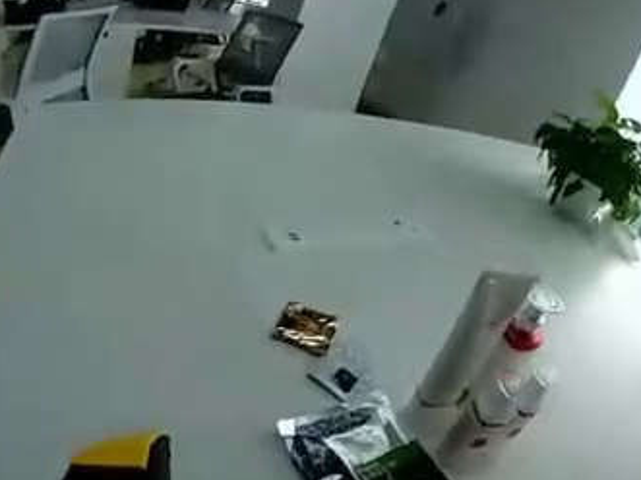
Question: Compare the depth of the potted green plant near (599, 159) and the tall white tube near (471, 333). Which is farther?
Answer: potted green plant

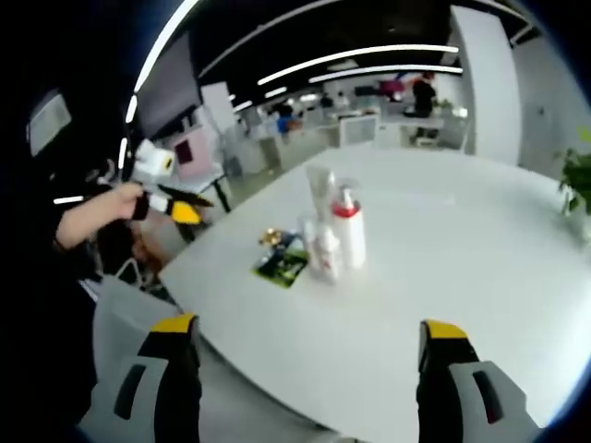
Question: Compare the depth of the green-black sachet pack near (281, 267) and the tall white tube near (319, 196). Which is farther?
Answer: green-black sachet pack

